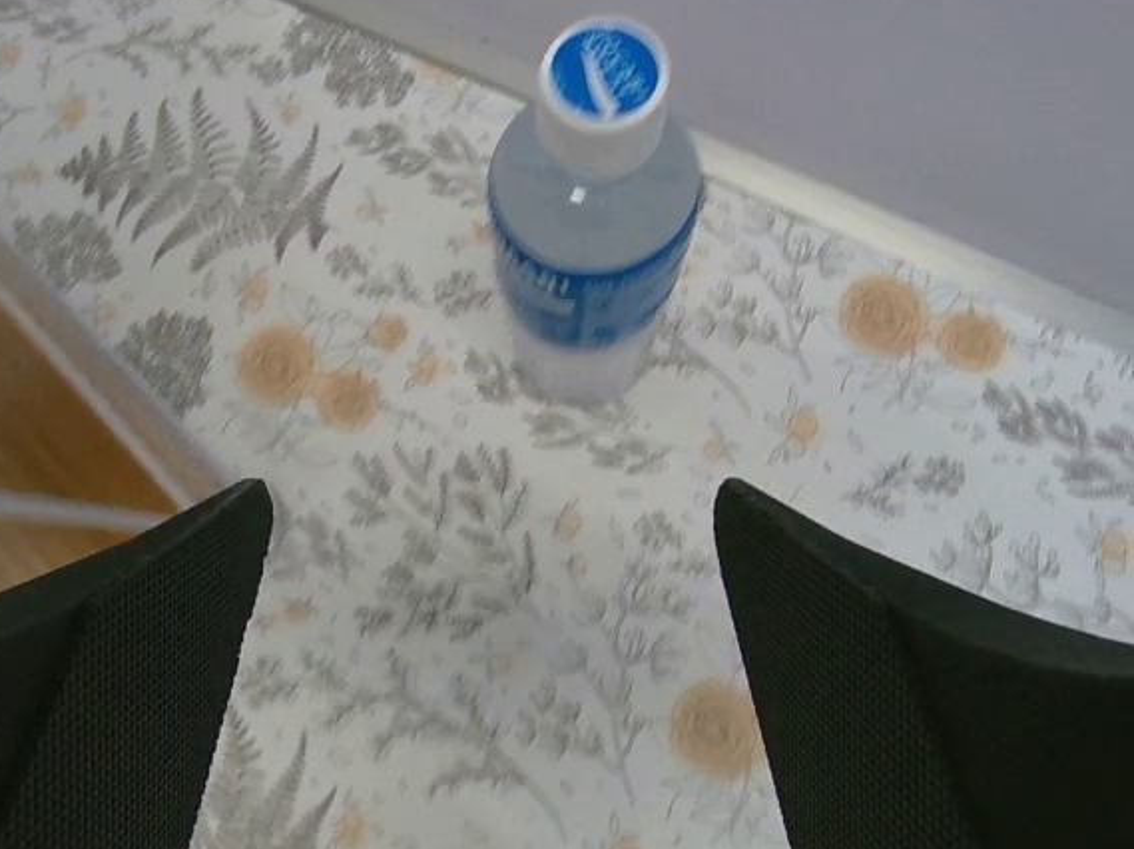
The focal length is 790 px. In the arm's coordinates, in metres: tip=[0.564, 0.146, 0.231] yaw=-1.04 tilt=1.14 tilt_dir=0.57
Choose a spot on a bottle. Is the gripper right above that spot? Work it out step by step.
Bottle: pixel (596, 182)
Where the gripper would land: (532, 562)
Error right in the picture ≈ 0.023 m
Error up in the picture ≈ 0.081 m
Picture right, in the arm's axes = (cos(yaw), sin(yaw)) = (cos(-1.04), sin(-1.04)) = (0.506, -0.862)
Picture up, in the arm's axes = (-sin(yaw), cos(yaw)) = (0.862, 0.506)
Move = error right * picture right + error up * picture up = 0.023 * (0.506, -0.862) + 0.081 * (0.862, 0.506) = (0.081, 0.021) m
New position = tip + move = (0.564, 0.146) + (0.081, 0.021) = (0.645, 0.167) m
Length of the move = sqrt(0.081^2 + 0.021^2) = 0.084 m
Lined up (within 0.02 m)? 0.084 >= 0.02, so no
